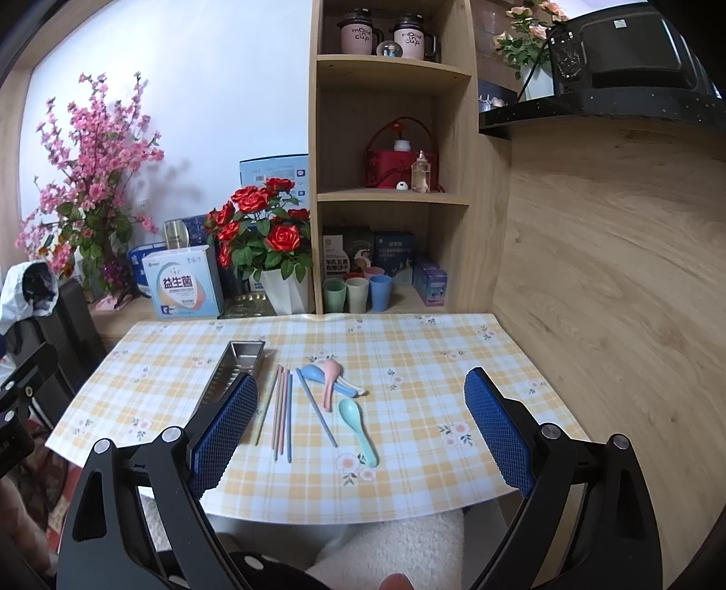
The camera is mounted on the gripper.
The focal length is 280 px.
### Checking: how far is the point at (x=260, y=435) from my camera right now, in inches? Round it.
17 inches

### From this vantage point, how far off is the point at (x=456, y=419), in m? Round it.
0.48 meters

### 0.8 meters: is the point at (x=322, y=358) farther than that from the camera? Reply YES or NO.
NO

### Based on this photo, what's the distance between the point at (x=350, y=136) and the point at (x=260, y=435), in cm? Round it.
94 centimeters

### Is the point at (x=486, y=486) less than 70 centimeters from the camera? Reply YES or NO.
YES

